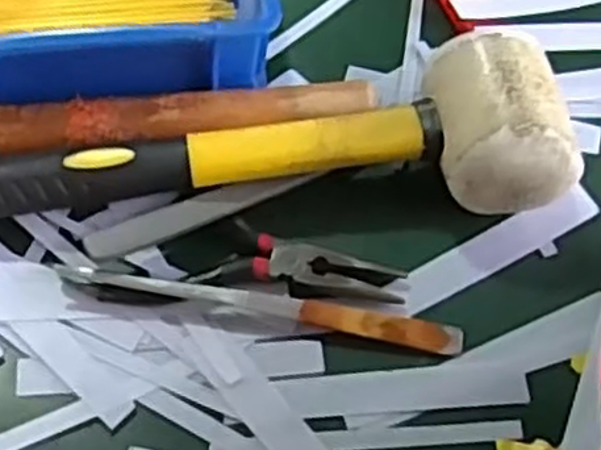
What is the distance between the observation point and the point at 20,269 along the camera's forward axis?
13.38 inches

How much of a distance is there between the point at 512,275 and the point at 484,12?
4.71 inches

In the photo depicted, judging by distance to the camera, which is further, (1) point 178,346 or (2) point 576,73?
(2) point 576,73

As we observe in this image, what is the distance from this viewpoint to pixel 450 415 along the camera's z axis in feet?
1.090

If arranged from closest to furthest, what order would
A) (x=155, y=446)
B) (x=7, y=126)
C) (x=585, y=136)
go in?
1. (x=155, y=446)
2. (x=7, y=126)
3. (x=585, y=136)

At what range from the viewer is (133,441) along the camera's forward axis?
0.314 meters

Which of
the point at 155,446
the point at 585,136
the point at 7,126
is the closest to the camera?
the point at 155,446

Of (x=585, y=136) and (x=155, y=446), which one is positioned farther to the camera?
(x=585, y=136)

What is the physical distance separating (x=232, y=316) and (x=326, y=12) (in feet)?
0.509

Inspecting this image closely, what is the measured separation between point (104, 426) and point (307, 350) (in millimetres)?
77

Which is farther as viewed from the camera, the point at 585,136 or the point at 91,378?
the point at 585,136

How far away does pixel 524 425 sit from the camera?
0.331 metres

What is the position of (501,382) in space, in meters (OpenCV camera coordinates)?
(0.072, 0.056, 0.339)

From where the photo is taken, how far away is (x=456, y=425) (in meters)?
0.331

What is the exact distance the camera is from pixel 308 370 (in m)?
0.333

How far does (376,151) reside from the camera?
34.7cm

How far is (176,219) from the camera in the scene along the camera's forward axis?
0.343m

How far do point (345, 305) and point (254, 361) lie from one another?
4.0 cm

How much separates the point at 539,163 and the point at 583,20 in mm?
118

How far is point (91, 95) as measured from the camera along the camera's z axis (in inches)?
14.05

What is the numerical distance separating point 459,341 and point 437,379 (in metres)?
0.017

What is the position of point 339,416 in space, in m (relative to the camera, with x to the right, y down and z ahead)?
(0.013, 0.067, 0.326)

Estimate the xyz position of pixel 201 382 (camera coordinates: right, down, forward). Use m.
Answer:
(-0.036, 0.056, 0.326)
